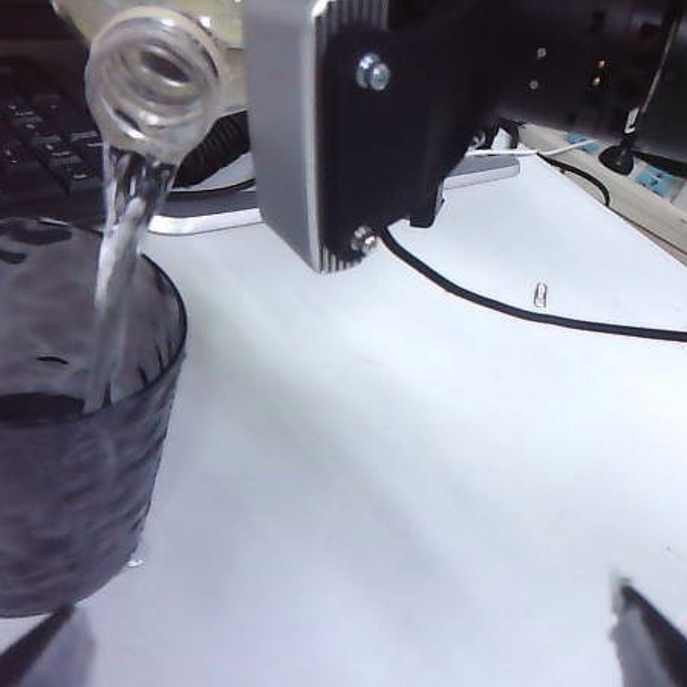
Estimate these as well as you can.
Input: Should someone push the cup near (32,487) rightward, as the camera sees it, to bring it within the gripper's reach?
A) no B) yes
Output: B
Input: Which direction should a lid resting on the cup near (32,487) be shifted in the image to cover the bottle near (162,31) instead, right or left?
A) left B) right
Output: B
